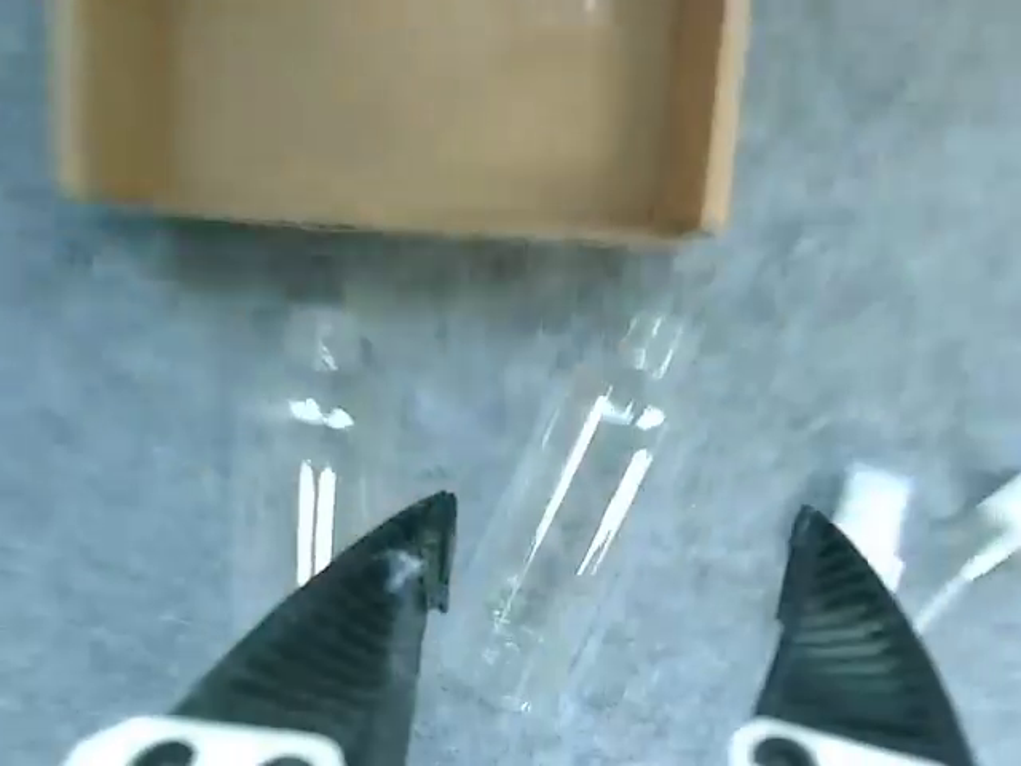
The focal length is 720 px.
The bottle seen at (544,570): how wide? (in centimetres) ~3.7 cm.
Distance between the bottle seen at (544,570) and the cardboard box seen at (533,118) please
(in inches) ~5.4 in.
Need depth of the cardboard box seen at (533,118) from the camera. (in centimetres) ~20.9 cm.
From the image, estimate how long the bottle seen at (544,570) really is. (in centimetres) ~13.6 cm.
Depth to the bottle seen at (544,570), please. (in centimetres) ~22.7 cm.
